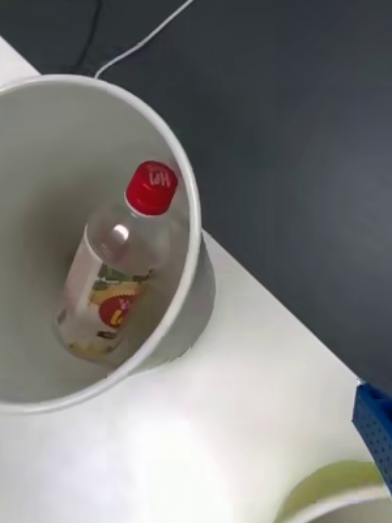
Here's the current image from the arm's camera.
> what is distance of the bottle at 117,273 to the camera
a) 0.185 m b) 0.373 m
b
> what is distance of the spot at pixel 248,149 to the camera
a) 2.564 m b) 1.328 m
b
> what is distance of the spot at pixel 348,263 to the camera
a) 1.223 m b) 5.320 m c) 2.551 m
a
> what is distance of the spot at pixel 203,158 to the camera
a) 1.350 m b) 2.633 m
a
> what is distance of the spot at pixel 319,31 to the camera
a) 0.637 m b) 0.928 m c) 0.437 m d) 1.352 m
d
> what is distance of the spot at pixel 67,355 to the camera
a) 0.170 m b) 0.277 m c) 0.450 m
c
